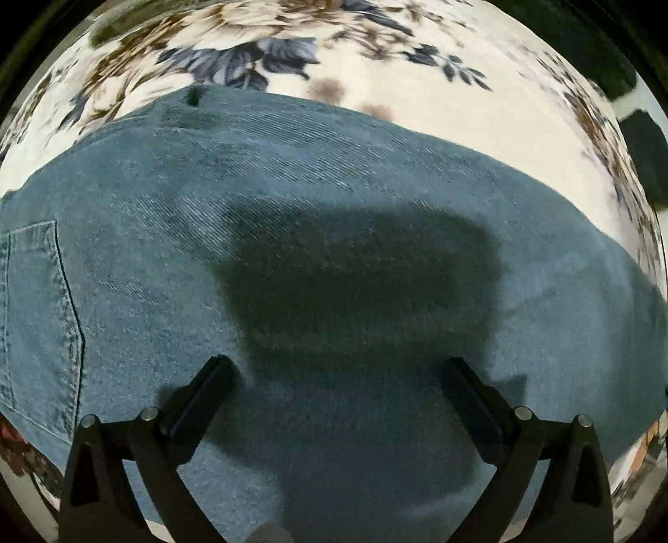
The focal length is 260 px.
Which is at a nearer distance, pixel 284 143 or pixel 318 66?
pixel 284 143

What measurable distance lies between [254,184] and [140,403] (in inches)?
4.60

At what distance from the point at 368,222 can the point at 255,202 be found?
1.88 inches

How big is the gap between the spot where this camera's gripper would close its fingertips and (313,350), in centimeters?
3.2

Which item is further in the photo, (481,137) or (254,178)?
(481,137)

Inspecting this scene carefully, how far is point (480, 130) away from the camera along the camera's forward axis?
125mm

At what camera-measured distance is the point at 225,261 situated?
0.326ft

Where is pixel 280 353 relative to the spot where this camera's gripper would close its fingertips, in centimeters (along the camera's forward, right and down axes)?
(-3.1, -2.2, -0.6)

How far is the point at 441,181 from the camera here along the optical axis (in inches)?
4.25

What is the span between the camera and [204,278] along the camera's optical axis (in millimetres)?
99

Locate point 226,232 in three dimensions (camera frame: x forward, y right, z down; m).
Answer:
(0.099, -0.046, -0.020)

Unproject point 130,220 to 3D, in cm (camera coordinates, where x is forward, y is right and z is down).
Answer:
(9.6, -10.4, -3.1)

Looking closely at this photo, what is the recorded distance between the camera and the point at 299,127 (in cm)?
10.4

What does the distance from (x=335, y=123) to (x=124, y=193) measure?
0.12m

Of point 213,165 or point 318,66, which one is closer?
point 213,165

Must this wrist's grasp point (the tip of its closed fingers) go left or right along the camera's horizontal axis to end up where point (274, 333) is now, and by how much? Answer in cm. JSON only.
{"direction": "left", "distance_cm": 2.4}

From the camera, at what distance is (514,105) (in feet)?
0.45

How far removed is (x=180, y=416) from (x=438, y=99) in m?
0.21

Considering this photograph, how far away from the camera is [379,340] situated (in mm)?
102

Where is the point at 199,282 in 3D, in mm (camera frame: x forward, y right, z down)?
(98, -58, 0)

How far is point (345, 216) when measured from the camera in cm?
10.3

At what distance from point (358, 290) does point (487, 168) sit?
9.8 cm

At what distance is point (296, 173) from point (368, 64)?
0.11m

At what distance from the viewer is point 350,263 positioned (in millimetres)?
103
